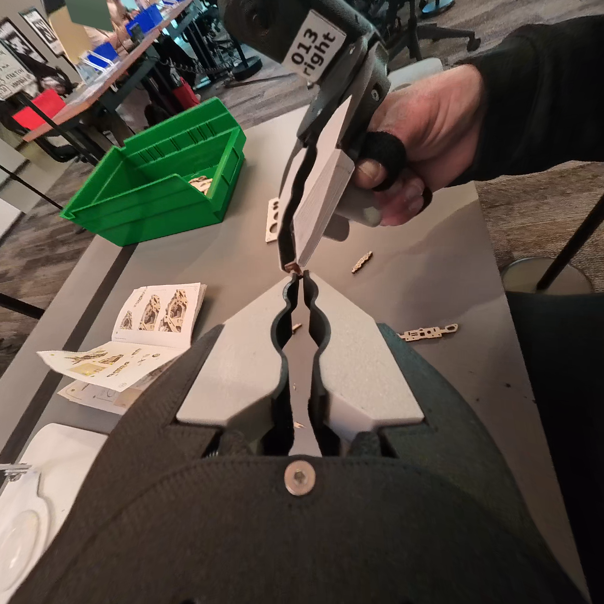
what is distance of the surface at 259,286 to the camera
[cm] 32.8 cm
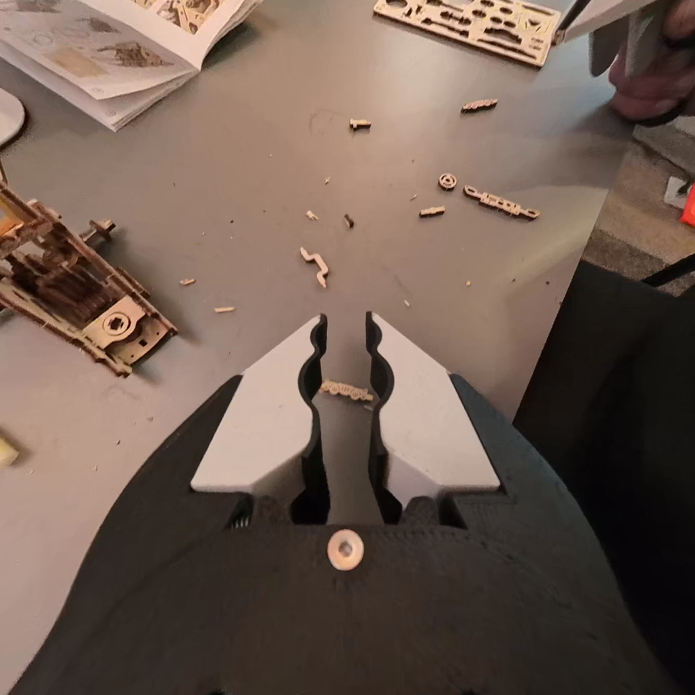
what is distance of the surface at 195,507 to the camera
[cm] 5.9 cm
